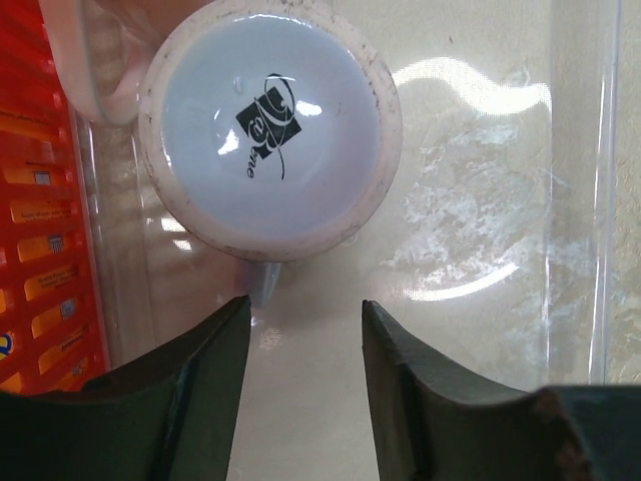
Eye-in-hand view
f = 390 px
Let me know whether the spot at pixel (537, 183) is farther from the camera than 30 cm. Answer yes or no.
No

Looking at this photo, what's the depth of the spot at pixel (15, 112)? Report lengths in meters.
About 0.14 m.

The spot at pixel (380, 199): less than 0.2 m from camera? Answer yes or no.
Yes

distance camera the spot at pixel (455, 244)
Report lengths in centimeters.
Somewhere near 20 cm.

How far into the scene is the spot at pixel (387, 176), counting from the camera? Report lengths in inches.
Close to 4 in.

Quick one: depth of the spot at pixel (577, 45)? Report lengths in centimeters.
Its depth is about 19 cm.

